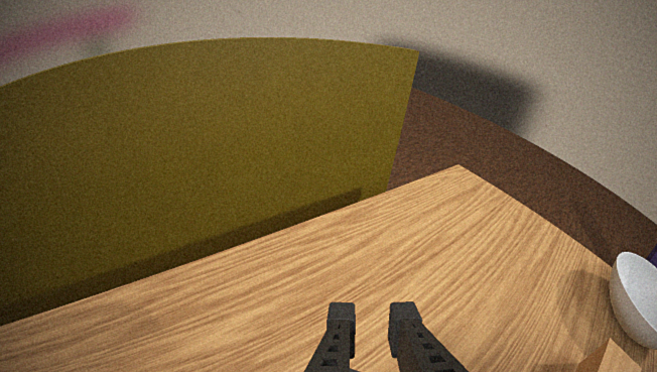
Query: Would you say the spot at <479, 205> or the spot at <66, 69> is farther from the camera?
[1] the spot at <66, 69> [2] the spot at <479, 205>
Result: [2] the spot at <479, 205>
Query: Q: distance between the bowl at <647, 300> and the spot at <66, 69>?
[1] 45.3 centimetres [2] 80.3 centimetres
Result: [2] 80.3 centimetres
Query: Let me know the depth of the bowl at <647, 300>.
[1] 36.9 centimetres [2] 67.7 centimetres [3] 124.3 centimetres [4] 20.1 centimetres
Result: [4] 20.1 centimetres
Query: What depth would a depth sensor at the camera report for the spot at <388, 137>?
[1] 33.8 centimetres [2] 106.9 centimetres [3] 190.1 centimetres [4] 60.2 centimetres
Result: [4] 60.2 centimetres
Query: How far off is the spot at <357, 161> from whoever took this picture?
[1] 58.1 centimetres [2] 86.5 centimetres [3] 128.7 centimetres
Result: [1] 58.1 centimetres
